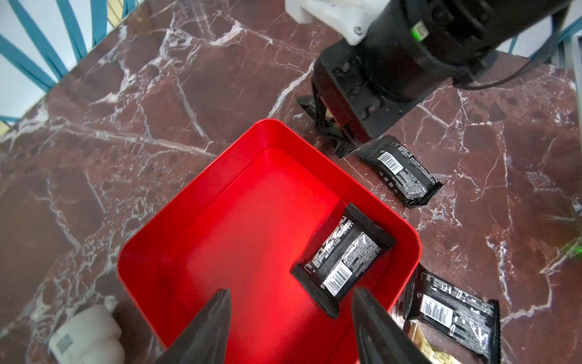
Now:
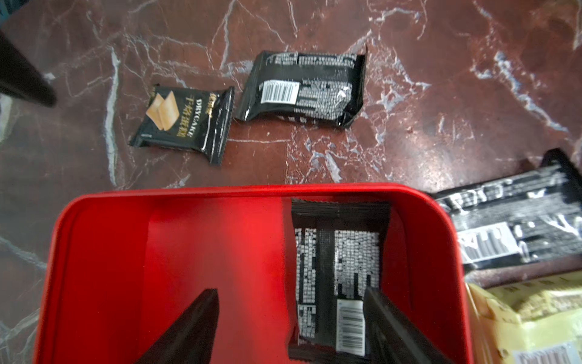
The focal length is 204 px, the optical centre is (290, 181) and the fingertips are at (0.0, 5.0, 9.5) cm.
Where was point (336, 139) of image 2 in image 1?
[398, 208]
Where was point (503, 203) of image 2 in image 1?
[457, 302]
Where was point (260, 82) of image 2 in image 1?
[383, 149]
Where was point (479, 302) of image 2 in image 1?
[417, 335]
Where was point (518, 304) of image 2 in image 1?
[435, 350]
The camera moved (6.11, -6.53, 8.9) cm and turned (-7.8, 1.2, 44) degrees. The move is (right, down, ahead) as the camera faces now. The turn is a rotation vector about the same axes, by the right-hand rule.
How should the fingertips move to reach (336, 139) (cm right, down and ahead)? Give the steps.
Same point in image 1: (398, 208)
Lens distortion: small, but non-square pixels can throw off triangulation
Depth ≈ 14.4 cm
Right of the camera ≈ 3.2 cm
Down from the camera ≈ -2.7 cm
From the fingertips = (right, down, depth) − fingertips = (3.2, -2.7, 14.4) − (0.0, 5.0, 9.5) = (3.2, -7.7, 4.9) cm
Between the fingers? no
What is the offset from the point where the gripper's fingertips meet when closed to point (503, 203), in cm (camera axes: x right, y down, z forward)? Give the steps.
Same point in image 1: (457, 302)
Lens distortion: small, but non-square pixels can throw off triangulation
Depth ≈ 10.5 cm
Right of the camera = (x − centre x) × depth ÷ focal length = (503 − 290) × 10.5 ÷ 204 = 11.0 cm
Down from the camera = (y − centre y) × depth ÷ focal length = (203 − 181) × 10.5 ÷ 204 = 1.1 cm
From the fingertips = (right, down, depth) − fingertips = (11.0, 1.1, 10.5) − (0.0, 5.0, 9.5) = (11.0, -3.9, 1.0) cm
Between the fingers? no
